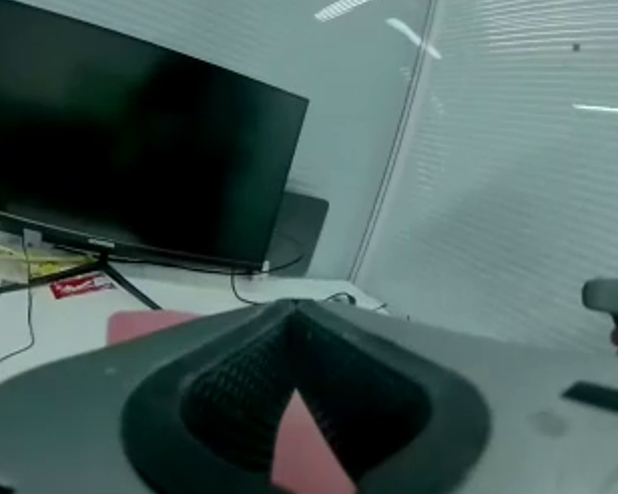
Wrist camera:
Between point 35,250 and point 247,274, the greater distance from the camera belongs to point 247,274.
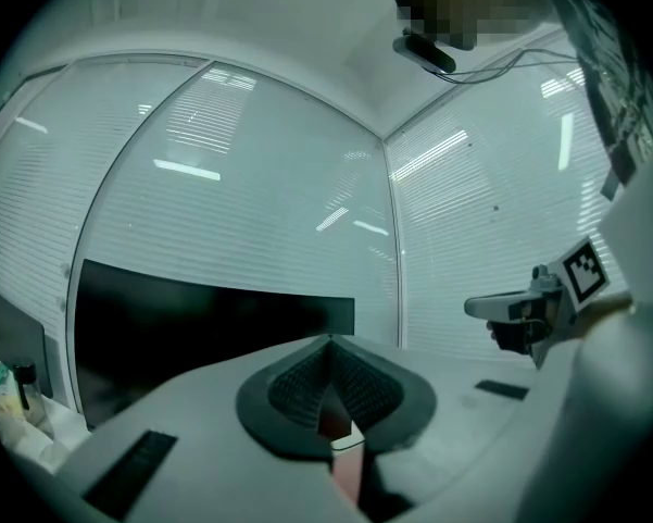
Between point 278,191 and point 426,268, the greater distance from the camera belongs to point 426,268.
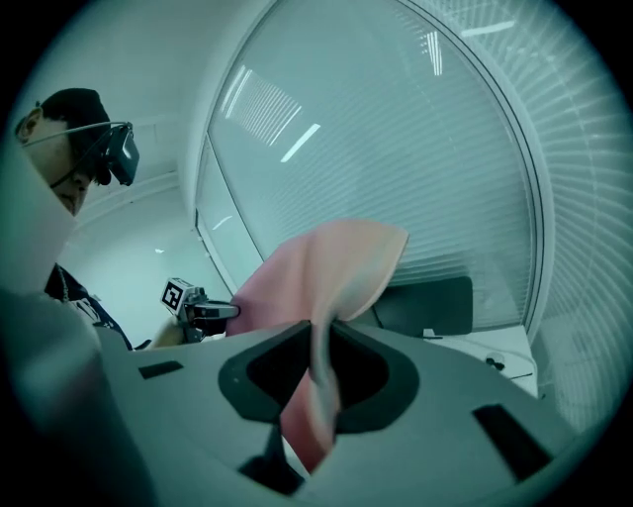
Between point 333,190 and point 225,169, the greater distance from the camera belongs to point 225,169.
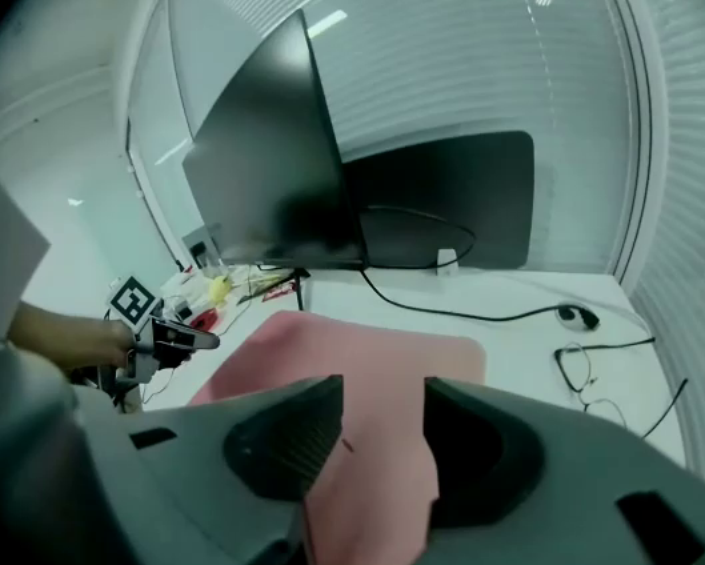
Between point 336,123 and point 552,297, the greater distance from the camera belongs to point 336,123.
